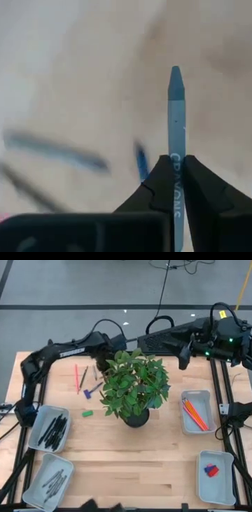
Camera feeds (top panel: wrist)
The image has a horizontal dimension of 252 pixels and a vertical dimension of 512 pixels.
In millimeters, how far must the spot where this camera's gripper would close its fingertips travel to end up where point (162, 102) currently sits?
83

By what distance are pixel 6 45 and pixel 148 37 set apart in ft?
0.34

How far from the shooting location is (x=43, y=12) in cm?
16.8

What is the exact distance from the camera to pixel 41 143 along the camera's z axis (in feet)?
0.65

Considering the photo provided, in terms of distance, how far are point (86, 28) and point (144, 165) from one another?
0.384 feet

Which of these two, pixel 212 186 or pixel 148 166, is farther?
pixel 148 166

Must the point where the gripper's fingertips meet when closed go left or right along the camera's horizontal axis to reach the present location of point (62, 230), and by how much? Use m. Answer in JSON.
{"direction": "left", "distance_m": 0.035}

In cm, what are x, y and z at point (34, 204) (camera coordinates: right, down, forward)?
(-8.3, 7.2, 21.9)

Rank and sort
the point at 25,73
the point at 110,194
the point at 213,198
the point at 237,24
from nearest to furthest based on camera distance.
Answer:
the point at 213,198 → the point at 237,24 → the point at 25,73 → the point at 110,194

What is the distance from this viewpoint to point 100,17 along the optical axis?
0.542 feet

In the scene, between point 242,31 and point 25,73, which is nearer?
point 242,31

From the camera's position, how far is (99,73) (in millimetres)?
178

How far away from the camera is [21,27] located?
17.2cm

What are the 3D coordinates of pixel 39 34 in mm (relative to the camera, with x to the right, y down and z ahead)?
(-61, -66, 173)

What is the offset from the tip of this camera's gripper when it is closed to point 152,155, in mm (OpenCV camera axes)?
(-2, 5, 88)

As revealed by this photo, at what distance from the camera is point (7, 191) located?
0.709ft

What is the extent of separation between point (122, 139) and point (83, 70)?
0.206ft

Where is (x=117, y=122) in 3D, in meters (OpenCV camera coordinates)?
(-0.006, -0.003, 0.188)

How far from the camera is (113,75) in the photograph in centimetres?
17.7

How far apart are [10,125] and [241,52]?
19.2cm

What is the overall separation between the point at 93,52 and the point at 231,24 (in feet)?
0.34

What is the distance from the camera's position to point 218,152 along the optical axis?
0.19 m

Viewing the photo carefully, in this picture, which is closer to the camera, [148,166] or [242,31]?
[242,31]

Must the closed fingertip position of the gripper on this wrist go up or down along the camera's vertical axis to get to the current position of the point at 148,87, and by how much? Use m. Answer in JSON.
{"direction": "up", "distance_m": 0.050}

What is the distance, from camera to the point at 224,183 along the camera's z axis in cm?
7.3

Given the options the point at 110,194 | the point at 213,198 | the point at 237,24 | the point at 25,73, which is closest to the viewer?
the point at 213,198

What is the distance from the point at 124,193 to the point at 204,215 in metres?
0.15
